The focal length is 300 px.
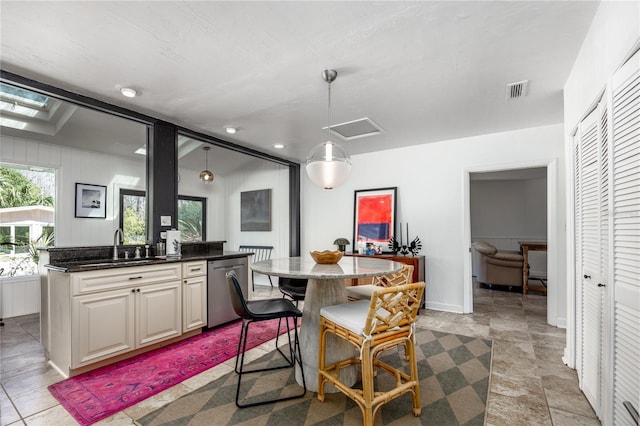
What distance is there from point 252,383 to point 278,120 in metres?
2.70

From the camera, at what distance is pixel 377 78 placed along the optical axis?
8.40ft

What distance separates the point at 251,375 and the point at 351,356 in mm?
812

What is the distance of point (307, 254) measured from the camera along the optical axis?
554cm

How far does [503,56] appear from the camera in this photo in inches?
88.0

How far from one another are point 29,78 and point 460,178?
4745 mm

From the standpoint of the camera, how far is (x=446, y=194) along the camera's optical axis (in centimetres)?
436

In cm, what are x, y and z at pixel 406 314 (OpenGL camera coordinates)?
(52, -61, -184)

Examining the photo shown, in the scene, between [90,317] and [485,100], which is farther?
[485,100]

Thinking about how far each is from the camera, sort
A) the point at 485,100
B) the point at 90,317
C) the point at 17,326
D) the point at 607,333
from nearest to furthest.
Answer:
the point at 607,333 → the point at 90,317 → the point at 485,100 → the point at 17,326

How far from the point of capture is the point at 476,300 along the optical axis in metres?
4.82

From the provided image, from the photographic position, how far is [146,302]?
110 inches

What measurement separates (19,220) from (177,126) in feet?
9.22

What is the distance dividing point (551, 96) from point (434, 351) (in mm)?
2668

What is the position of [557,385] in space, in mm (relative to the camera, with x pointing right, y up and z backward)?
(1729, -1256, -2213)

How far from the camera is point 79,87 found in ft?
8.82

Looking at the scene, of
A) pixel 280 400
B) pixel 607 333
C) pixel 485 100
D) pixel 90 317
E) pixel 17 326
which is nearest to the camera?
pixel 607 333

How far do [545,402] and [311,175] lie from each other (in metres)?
2.30

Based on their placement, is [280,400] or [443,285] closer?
[280,400]

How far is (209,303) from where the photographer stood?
11.2 ft

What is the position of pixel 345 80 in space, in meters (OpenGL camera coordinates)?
(0.22, 1.13, -2.59)

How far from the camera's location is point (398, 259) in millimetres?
4160

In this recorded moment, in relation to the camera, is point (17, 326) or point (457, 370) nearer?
point (457, 370)
